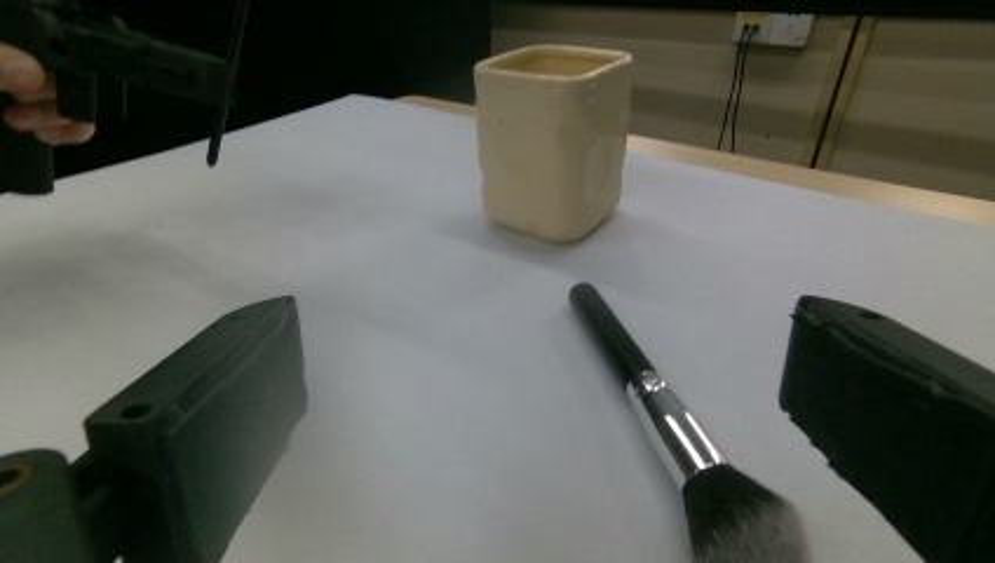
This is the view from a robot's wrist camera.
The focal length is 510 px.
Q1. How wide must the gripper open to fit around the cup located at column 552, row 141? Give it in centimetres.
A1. about 9.8cm

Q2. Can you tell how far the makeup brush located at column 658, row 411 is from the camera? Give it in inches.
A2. about 7.9in

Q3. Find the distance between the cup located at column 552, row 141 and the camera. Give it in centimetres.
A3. about 29.6cm

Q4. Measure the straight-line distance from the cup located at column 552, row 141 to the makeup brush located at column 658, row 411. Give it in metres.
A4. about 0.166m

